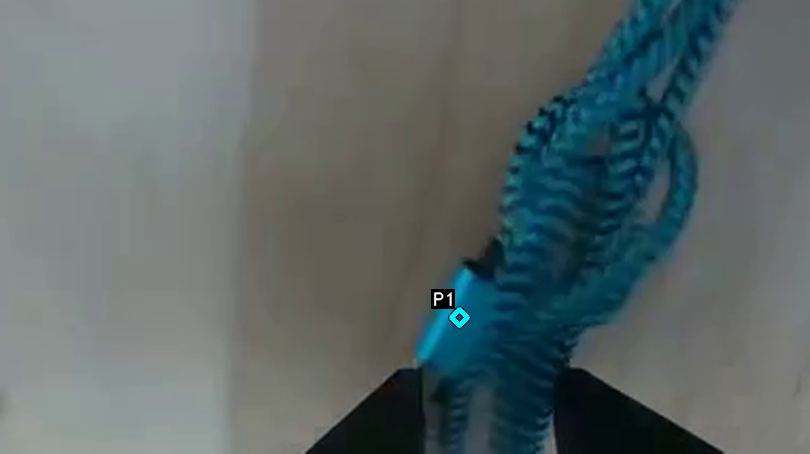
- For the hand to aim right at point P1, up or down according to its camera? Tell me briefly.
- Up, in the camera frame.
